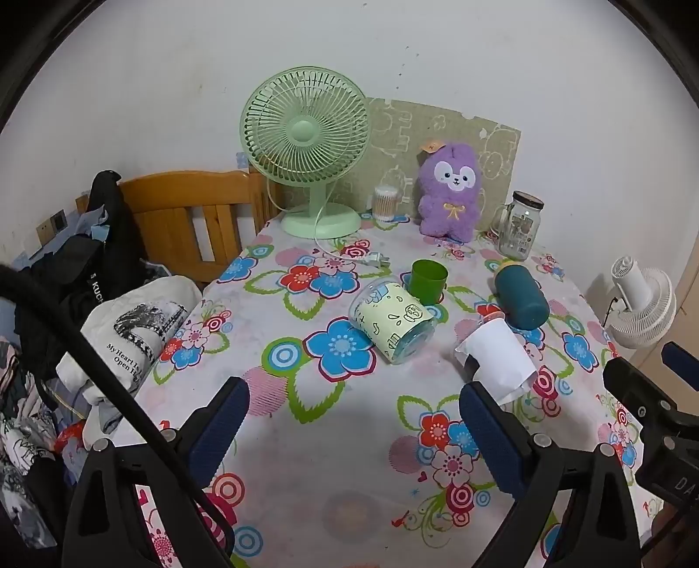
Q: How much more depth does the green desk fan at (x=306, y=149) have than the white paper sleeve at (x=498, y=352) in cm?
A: About 13.8 centimeters.
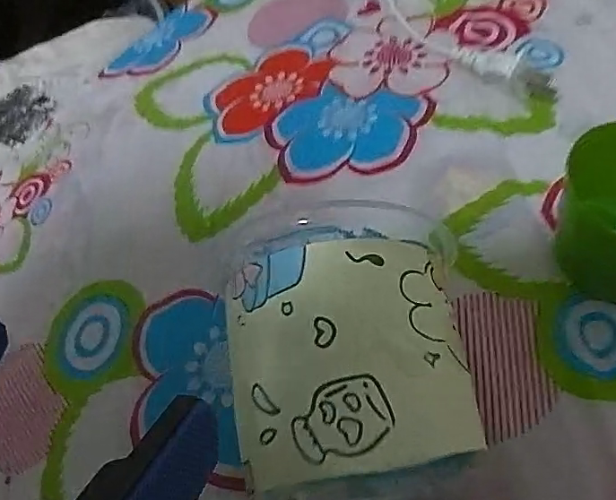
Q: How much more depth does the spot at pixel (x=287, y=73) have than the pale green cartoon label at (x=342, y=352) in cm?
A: About 16.5 centimeters.
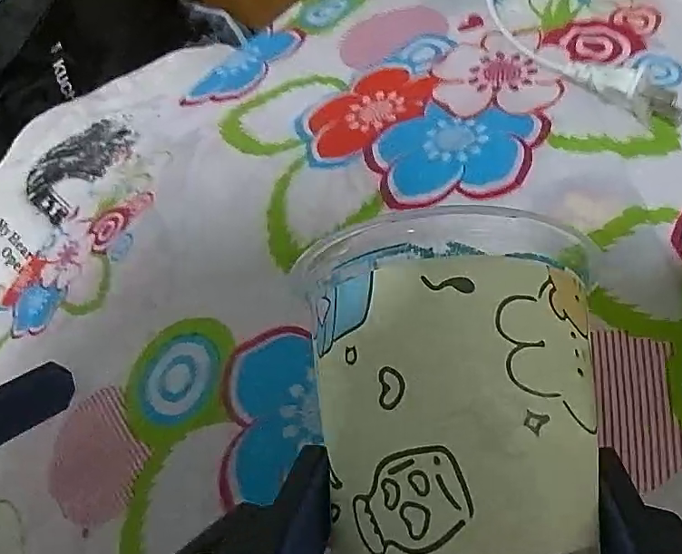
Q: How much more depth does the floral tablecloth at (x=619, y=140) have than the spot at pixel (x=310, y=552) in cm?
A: About 11.5 centimeters.
